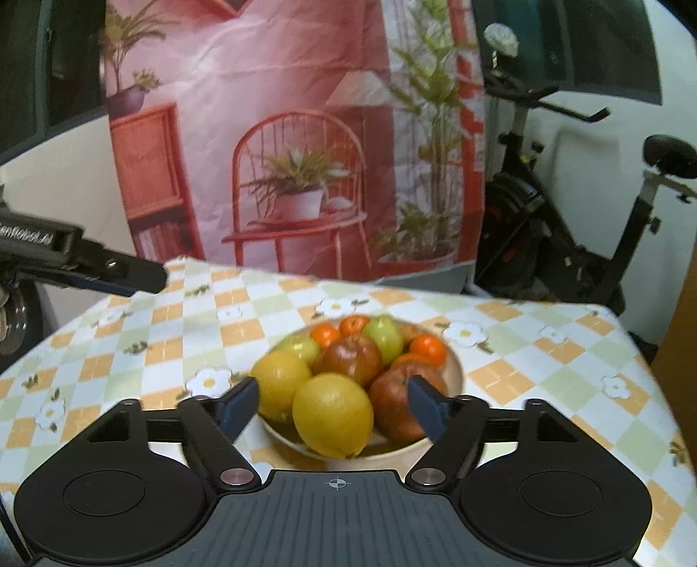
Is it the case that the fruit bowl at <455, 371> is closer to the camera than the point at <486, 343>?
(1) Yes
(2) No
(1)

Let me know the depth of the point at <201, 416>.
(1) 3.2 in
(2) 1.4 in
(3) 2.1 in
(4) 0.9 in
(1)

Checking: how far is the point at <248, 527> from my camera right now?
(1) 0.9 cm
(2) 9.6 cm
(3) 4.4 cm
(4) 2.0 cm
(3)

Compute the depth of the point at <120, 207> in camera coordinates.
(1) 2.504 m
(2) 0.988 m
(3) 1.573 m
(2)

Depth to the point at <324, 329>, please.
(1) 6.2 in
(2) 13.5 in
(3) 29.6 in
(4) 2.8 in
(2)

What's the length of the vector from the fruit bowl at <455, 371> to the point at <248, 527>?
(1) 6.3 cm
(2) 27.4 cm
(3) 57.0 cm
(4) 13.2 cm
(2)

